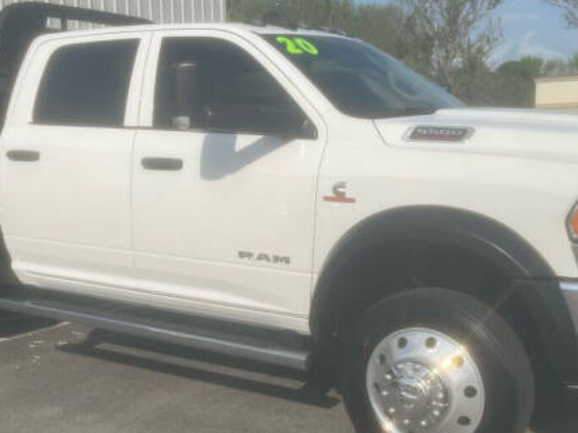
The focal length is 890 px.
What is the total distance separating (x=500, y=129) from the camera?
4.05 metres

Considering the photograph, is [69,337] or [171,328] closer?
[171,328]

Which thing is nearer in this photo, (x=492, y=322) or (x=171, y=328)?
(x=492, y=322)

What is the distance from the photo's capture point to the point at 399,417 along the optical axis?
3.98 meters

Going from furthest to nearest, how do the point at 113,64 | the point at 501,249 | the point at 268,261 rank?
the point at 113,64 > the point at 268,261 > the point at 501,249

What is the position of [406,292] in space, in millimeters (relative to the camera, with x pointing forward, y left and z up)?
(3955, -519, -340)

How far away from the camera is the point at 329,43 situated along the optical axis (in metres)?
5.15

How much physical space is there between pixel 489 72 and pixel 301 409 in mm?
25447

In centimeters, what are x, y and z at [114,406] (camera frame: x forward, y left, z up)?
(498, 100, -108)

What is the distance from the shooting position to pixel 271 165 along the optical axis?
441 cm

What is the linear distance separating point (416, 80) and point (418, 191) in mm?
1661

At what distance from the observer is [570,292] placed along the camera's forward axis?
11.8 feet

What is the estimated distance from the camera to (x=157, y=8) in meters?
18.5

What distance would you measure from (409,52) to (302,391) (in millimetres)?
21366

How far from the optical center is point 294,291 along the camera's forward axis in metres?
4.39

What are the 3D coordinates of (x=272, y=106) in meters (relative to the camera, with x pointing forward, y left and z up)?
(4.56, 0.08, 0.56)

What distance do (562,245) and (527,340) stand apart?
20.8 inches

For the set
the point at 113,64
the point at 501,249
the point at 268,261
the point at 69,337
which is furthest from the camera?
the point at 69,337

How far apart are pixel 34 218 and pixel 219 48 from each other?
5.22 ft

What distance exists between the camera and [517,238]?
371cm

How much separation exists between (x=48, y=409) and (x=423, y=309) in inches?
91.6

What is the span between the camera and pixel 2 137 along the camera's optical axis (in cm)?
558
